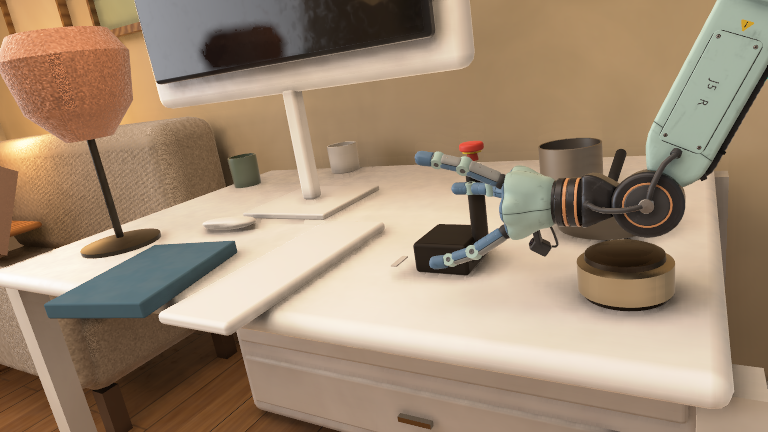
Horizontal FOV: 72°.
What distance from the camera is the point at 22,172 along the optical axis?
243.9 centimetres

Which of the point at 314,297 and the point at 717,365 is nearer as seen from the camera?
the point at 717,365

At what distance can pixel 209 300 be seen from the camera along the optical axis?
31.43 inches

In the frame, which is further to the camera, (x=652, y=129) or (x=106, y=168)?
(x=106, y=168)

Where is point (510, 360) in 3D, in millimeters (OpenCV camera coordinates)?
(141, 162, 586)

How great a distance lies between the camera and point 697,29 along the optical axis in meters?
1.284

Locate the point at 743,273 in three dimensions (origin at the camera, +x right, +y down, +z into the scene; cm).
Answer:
(96.1, 15.4, 140.2)

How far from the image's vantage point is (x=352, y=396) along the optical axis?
1.527m

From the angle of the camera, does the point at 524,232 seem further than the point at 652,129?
Yes

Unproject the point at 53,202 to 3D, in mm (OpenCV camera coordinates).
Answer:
(-1504, -61, 2386)

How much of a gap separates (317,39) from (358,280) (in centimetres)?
58.4

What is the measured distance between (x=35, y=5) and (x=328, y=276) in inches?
100.33

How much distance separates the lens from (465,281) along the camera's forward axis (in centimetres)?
77.4

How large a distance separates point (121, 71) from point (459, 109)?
95.5 cm

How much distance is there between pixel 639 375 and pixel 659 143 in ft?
0.792

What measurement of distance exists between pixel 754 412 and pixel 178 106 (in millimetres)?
1457

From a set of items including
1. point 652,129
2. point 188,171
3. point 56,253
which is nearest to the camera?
point 652,129

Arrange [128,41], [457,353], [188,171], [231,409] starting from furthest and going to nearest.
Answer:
[128,41] > [188,171] > [231,409] > [457,353]

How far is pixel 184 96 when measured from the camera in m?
1.452

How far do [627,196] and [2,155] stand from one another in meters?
2.842

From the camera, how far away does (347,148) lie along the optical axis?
5.585 feet

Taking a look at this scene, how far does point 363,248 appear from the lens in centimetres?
98.3

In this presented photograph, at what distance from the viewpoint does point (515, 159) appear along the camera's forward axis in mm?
1612
